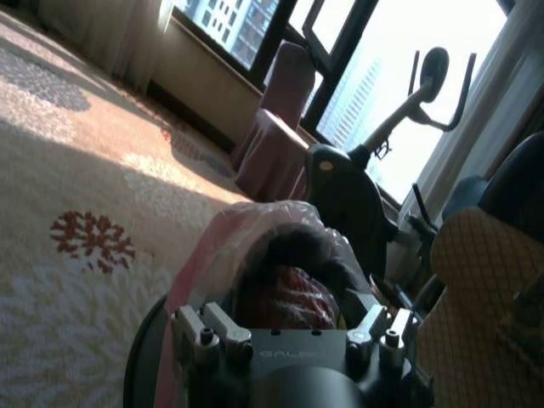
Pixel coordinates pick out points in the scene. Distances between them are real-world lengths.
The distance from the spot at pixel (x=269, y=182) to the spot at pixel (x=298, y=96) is 0.70 m.
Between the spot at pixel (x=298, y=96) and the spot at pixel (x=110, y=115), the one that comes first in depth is the spot at pixel (x=110, y=115).
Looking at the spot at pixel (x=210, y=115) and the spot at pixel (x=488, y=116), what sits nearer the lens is the spot at pixel (x=210, y=115).
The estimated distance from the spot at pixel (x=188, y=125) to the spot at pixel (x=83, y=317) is 1.75 m.
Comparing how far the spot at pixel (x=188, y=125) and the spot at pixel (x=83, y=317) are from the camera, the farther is the spot at pixel (x=188, y=125).
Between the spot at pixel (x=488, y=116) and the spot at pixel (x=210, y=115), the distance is 2.62 m.
